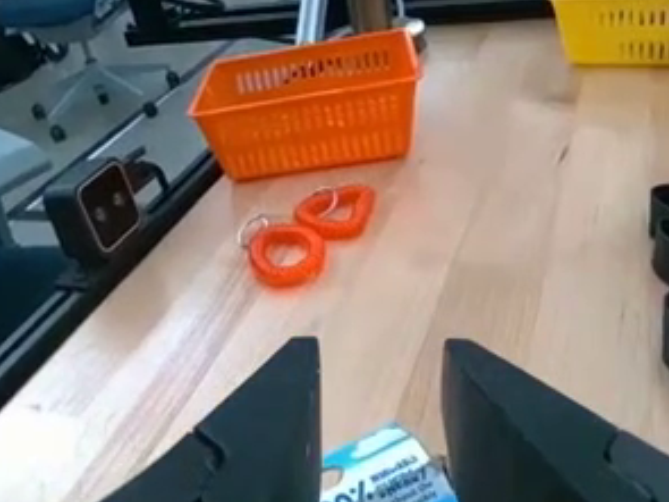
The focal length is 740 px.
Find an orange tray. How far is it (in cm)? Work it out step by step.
Pixel: (307, 105)
Edges: (197, 124), (412, 91)
Span in the image = √((412 - 197)² + (124 - 91)²) = 218 px
True span ≈ 13.7 cm
Distance from the camera = focal length · true span / span in the image = 740 · 13.7 / 218 = 46.5 cm
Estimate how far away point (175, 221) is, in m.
0.480
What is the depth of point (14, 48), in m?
3.644
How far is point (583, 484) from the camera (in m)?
0.064
